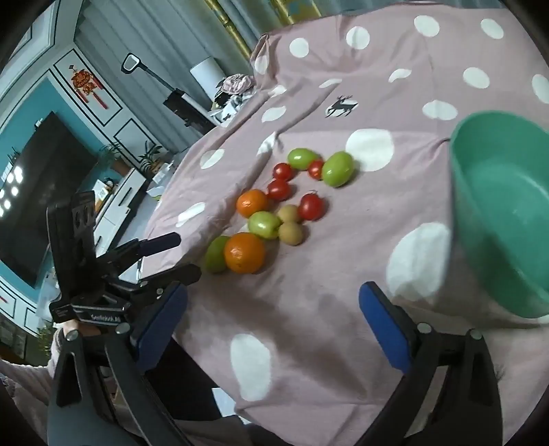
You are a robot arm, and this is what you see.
[request] At what distance from the camera does pixel (x=337, y=255) appear? Answer in a sentence.
[reply] The depth of pixel (x=337, y=255) is 20.2 cm.
[request] Tell me if pixel (x=337, y=400) is farther away than pixel (x=139, y=152).
[reply] No
[request] Is it pixel (x=236, y=138) or pixel (x=345, y=121) that's closer to the camera? Answer in a sentence.
[reply] Comparing pixel (x=236, y=138) with pixel (x=345, y=121), the nearer to the camera is pixel (x=345, y=121).
[request] Pixel (x=364, y=106) is how far from pixel (x=236, y=138)? Answer in a sentence.
[reply] The vector from pixel (x=236, y=138) to pixel (x=364, y=106) has a length of 31.5 cm.
[request] how far between pixel (x=337, y=400) and pixel (x=139, y=152)
Answer in a sentence.
[reply] The vector from pixel (x=337, y=400) to pixel (x=139, y=152) has a length of 265.5 cm.
[request] Give the 3D distance separating pixel (x=337, y=255) and pixel (x=227, y=288). Answer in a sentence.
[reply] Measured point to point, pixel (x=337, y=255) and pixel (x=227, y=288) are 13.4 cm apart.
[request] Report the depth value at pixel (x=364, y=106). Answer in a sentence.
[reply] Pixel (x=364, y=106) appears at a camera distance of 33.0 cm.
